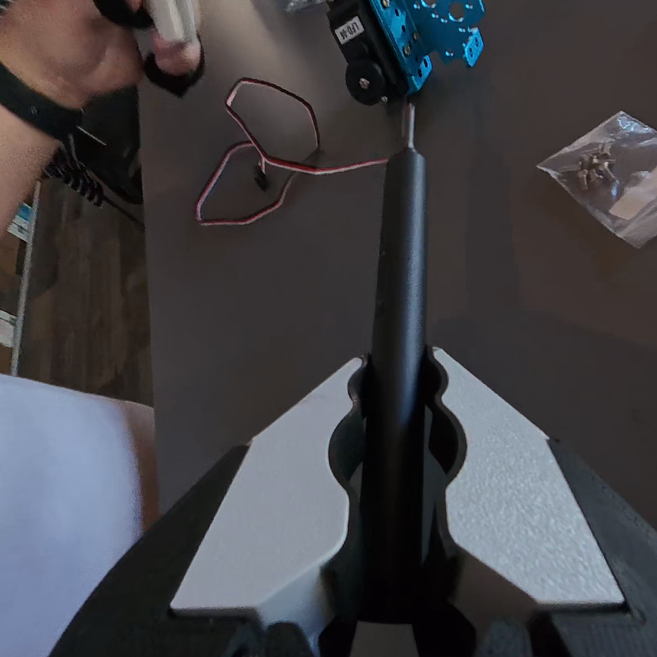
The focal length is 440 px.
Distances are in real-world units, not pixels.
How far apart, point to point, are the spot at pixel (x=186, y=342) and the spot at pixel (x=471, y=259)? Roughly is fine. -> about 6 inches
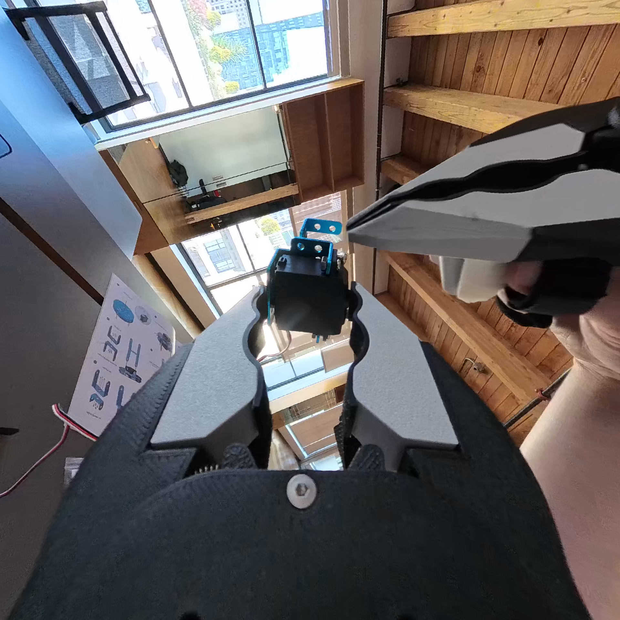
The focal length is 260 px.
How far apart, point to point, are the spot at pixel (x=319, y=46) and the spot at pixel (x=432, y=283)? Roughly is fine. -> about 114 inches
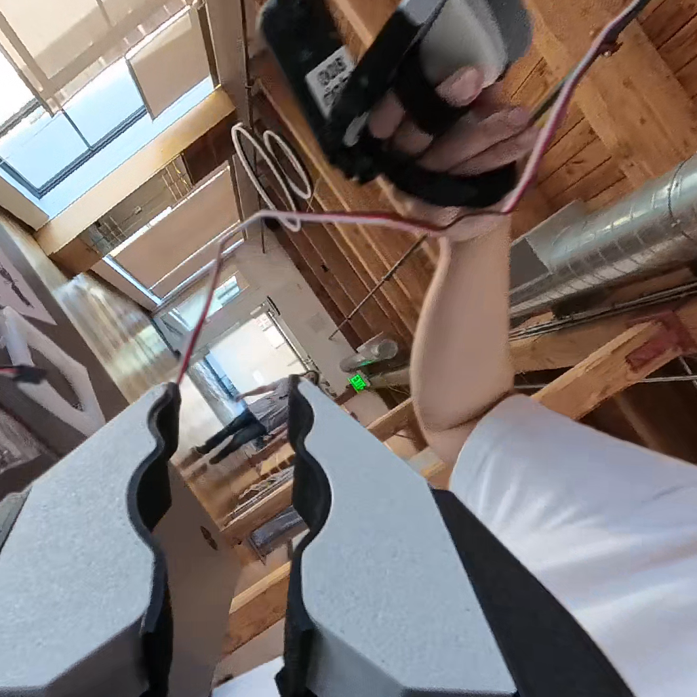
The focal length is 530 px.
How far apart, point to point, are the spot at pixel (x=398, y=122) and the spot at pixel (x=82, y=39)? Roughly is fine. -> about 221 inches
